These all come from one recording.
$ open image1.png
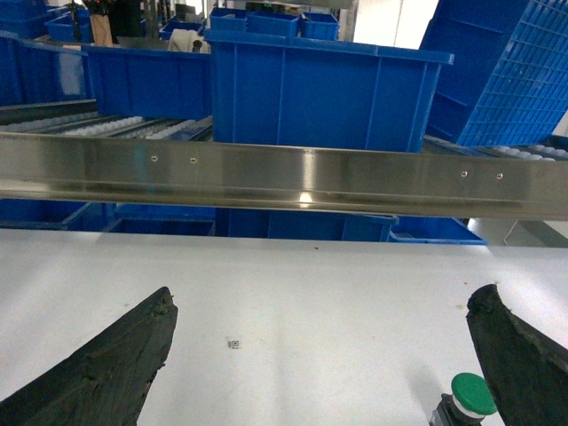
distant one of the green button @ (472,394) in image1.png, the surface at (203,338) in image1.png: surface at (203,338) in image1.png
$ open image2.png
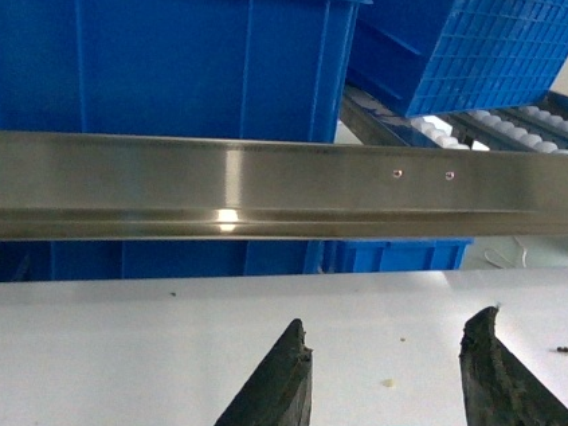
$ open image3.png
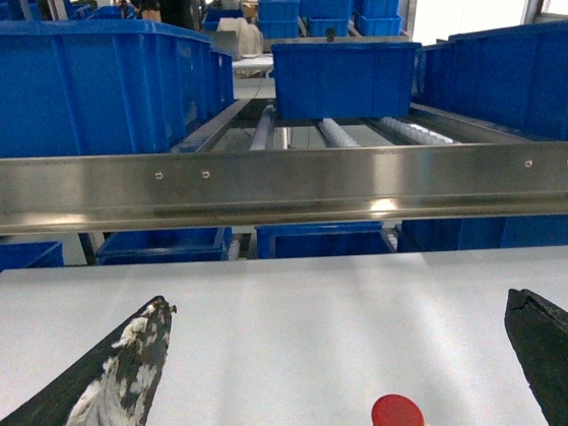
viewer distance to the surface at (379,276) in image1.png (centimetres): 55.5
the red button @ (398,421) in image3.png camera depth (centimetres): 28.8
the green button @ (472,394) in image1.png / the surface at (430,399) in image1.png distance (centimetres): 8.9
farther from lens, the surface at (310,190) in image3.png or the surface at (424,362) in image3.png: surface at (310,190) in image3.png
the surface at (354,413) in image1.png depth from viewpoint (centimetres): 35.7
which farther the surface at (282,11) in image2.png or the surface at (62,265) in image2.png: surface at (62,265) in image2.png
